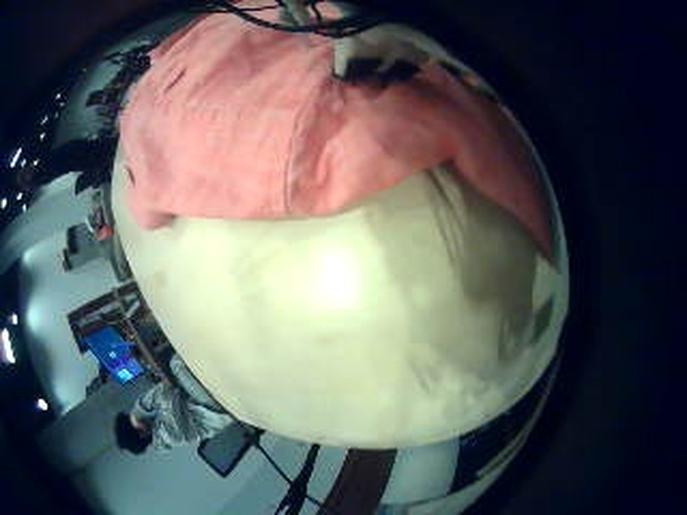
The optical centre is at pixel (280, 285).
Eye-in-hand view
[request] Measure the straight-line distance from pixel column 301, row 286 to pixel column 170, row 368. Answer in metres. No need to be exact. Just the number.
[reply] 1.20
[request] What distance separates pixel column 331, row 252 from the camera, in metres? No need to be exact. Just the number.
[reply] 0.07
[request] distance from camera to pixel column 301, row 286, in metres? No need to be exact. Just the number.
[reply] 0.09
